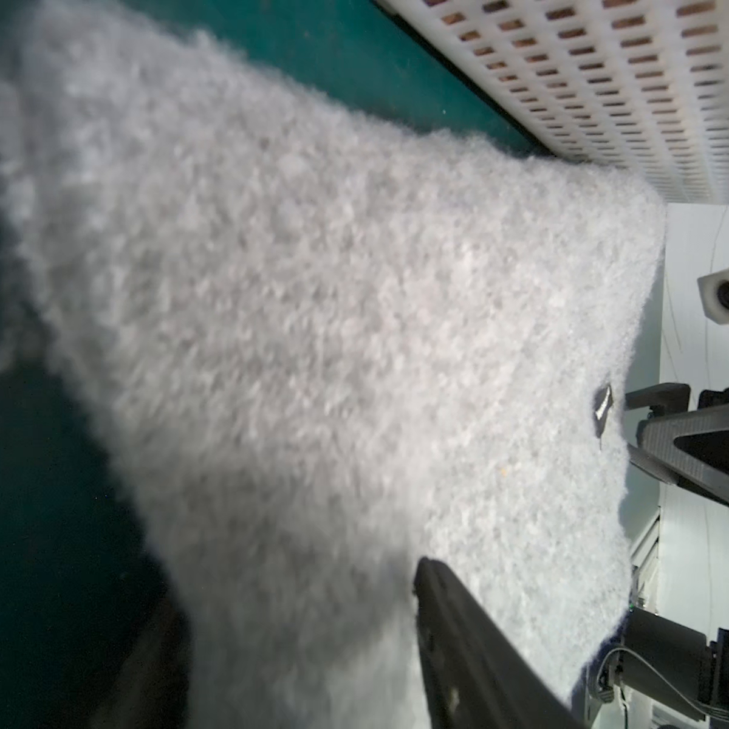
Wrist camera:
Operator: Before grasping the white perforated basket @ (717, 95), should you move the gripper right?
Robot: yep
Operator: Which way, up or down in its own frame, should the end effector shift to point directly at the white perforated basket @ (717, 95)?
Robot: up
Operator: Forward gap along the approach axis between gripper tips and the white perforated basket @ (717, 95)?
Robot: 9.0 centimetres
